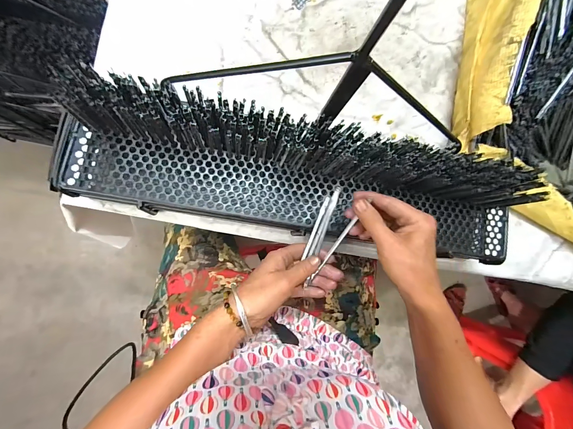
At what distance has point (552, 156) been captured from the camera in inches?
20.08

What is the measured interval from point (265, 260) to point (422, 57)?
0.485 metres

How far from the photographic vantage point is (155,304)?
0.460 meters

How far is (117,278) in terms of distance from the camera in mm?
962

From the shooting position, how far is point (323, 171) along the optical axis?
1.231ft

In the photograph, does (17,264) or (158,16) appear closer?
(158,16)

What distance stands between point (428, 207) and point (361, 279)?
18.0 cm

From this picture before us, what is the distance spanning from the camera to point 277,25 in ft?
1.549

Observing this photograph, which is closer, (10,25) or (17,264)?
(10,25)

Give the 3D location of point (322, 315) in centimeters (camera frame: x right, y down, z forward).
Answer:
(6.2, 17.6, 47.7)

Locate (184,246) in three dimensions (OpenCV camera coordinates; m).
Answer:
(-0.179, 0.056, 0.478)

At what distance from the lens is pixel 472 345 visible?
0.980 m

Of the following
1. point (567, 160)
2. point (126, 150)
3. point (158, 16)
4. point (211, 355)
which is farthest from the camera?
point (567, 160)

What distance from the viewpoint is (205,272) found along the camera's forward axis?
46.4 centimetres

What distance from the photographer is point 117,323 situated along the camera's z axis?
948 mm

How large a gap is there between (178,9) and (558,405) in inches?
49.07

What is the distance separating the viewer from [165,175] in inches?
13.49

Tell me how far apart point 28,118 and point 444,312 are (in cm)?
98.0

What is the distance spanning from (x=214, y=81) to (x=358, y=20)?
0.908 feet

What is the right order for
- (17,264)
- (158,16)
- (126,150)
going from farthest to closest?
(17,264) > (158,16) > (126,150)

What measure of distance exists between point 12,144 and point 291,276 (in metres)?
1.180

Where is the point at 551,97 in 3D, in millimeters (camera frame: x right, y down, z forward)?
(393, -174, 405)

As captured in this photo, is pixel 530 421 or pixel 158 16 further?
pixel 530 421
